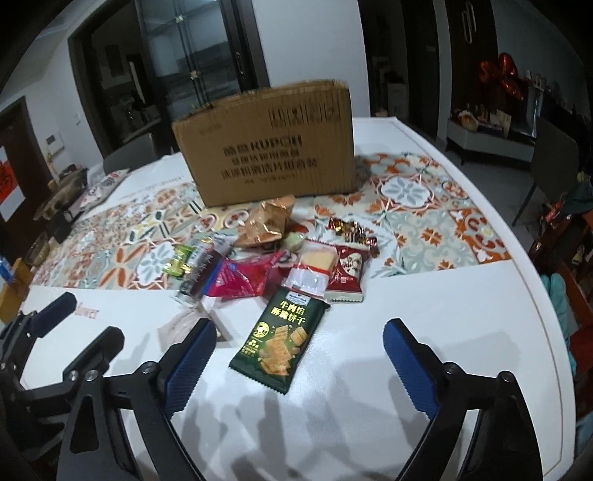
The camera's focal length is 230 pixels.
1. Give the depth of the red pack at (347, 274) relative to the camera. (in metres)
around 0.19m
2. Report the depth value at the green cracker pack at (282, 344). (in metres)
around 0.17m
3. does the gold bag at (267, 226) exceed 0.4m in distance from the camera
Reply YES or NO.
NO
4. The green cracker pack at (282, 344) from the white table at (371, 407), distance in metres?
around 0.09m
